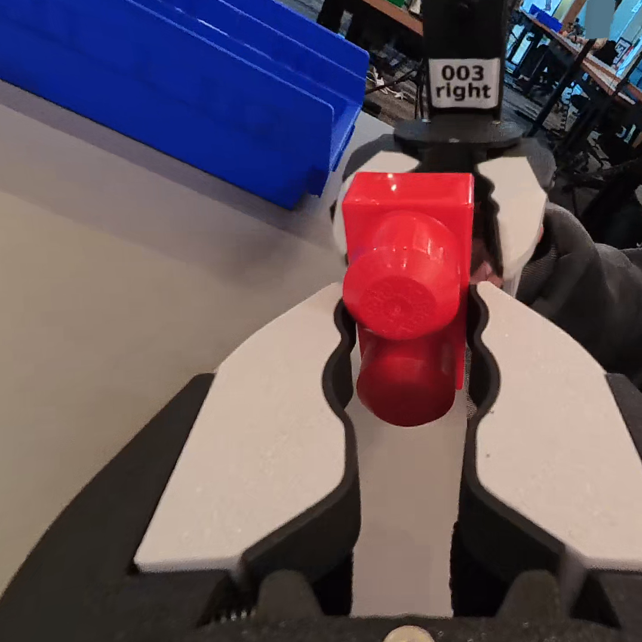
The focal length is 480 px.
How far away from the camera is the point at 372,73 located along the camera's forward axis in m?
3.31

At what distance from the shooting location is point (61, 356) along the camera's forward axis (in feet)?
0.87

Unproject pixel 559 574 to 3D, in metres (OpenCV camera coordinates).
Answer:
(0.031, 0.033, 0.057)

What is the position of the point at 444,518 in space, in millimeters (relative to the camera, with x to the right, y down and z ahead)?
(72, 111, 261)

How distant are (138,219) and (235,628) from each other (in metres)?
0.34

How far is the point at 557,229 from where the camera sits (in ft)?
1.12

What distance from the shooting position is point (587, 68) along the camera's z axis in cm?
295.2

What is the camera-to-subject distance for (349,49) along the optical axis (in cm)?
51.9

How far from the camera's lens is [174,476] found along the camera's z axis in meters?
0.08

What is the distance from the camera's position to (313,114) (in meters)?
0.36

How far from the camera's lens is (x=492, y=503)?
65mm

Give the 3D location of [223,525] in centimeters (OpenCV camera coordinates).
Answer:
(-1.2, 2.8, 7.0)

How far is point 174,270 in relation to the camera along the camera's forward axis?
334 millimetres
